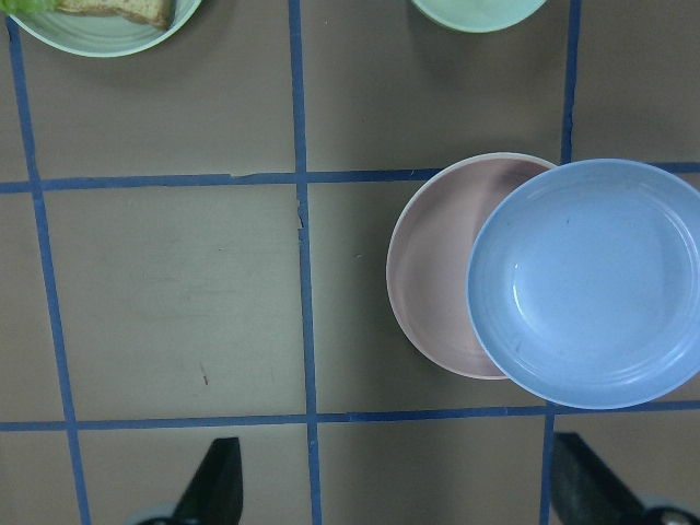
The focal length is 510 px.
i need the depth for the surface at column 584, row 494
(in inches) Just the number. 4.9
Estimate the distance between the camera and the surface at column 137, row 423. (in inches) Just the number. 20.1
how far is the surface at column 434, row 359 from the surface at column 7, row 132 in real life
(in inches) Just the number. 17.3
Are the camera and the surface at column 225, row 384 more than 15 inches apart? Yes.
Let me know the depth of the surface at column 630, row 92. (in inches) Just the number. 17.9
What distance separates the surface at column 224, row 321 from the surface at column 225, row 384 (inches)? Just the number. 2.6
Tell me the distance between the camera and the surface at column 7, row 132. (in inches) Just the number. 17.9
